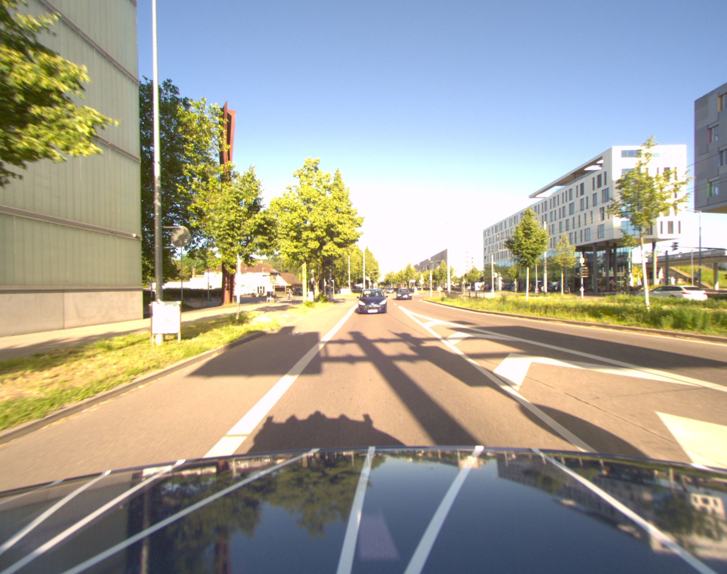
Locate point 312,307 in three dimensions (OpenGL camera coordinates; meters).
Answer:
(-3.76, -1.55, -24.05)

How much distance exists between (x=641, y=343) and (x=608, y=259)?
71792 millimetres

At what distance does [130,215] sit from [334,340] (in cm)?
1153

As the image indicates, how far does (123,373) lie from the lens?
6383mm

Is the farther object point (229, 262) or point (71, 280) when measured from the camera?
point (229, 262)

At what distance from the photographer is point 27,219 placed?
10.2 meters

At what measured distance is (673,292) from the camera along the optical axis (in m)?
23.6

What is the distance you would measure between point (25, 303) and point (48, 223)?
107 inches

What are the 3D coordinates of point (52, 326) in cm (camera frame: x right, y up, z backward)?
(-1037, -132, -1096)

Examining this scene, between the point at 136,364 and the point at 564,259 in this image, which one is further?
the point at 564,259

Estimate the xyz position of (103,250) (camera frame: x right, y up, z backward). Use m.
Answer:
(-10.40, 1.48, -13.12)

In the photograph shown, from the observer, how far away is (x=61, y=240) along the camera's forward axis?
11.5 meters

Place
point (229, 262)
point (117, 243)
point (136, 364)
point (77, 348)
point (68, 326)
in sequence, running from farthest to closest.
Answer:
1. point (229, 262)
2. point (117, 243)
3. point (68, 326)
4. point (77, 348)
5. point (136, 364)

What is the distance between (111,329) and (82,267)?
2.51 metres

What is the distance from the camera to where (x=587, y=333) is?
9.66 m

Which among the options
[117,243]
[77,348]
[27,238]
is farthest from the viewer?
[117,243]

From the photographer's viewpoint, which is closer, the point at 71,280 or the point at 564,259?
the point at 71,280

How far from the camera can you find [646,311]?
38.8 ft

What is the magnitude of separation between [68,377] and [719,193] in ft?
215

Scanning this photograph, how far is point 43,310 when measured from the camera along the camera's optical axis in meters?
10.7

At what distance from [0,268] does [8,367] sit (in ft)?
16.4

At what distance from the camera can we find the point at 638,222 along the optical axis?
464 inches

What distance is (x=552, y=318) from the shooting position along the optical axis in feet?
40.6
